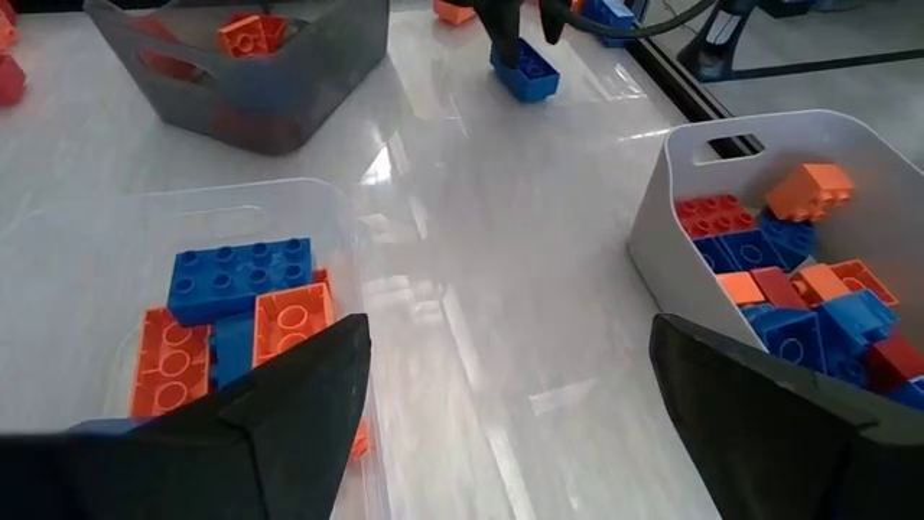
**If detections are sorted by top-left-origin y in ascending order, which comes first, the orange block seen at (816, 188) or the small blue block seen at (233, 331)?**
the orange block

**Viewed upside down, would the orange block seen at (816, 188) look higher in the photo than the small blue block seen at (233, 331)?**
no

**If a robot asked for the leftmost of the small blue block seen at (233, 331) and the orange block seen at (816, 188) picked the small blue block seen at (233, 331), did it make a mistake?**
no

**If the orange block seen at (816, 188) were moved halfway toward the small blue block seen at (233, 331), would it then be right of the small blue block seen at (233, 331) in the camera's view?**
yes

